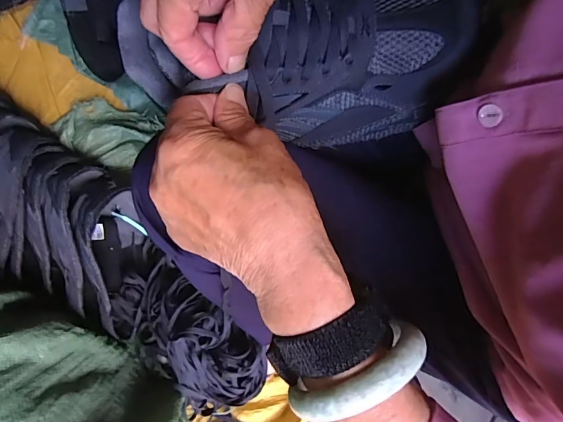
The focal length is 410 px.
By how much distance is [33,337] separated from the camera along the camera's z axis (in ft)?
1.484

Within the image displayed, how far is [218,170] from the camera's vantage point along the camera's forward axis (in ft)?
0.649

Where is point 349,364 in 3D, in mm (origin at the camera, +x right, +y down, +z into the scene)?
(29, 67, 182)

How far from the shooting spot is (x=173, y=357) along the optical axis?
0.580 meters

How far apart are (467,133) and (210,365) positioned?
47.7 centimetres

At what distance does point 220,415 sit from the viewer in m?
0.647

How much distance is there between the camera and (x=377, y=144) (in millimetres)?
334

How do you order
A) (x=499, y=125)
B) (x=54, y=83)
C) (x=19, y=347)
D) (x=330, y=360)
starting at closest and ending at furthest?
(x=330, y=360), (x=499, y=125), (x=19, y=347), (x=54, y=83)

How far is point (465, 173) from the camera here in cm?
25.5

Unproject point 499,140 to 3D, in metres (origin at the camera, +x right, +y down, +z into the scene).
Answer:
(0.122, -0.040, 0.237)

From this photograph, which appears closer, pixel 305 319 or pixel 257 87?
pixel 305 319

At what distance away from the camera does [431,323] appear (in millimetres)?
306

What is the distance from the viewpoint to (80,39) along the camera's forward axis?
30.32 inches

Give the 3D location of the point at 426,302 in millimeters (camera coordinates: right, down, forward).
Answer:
(106, 67, 310)

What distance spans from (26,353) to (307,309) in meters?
0.407

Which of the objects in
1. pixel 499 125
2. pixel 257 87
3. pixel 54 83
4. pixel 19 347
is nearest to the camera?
pixel 499 125

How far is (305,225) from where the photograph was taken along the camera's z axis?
7.67 inches

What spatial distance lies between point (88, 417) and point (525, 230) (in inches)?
18.86

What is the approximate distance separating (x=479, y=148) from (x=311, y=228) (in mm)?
122

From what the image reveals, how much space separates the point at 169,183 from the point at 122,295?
19.75 inches

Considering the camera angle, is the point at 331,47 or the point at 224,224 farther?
the point at 331,47

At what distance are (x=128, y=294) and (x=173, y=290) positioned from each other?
0.372 ft

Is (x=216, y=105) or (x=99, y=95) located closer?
(x=216, y=105)
